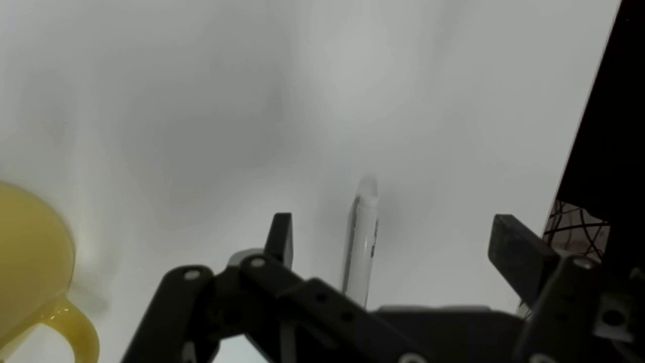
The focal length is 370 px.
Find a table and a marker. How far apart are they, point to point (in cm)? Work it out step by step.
Table: pixel (428, 126), depth ≈ 23.9 cm
Marker: pixel (361, 247), depth ≈ 23.6 cm
Gap across the image ≈ 8.9 cm
Depth gap = 23.9 - 23.6 = 0.3 cm
Straight-line distance = √(gap across the image² + depth gap²) = √(8.9² + 0.3²) = 8.9 cm
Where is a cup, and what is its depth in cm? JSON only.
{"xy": [30, 252], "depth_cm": 17.9}
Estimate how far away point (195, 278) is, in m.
0.106
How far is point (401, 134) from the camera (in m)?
0.237
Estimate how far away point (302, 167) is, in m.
0.230
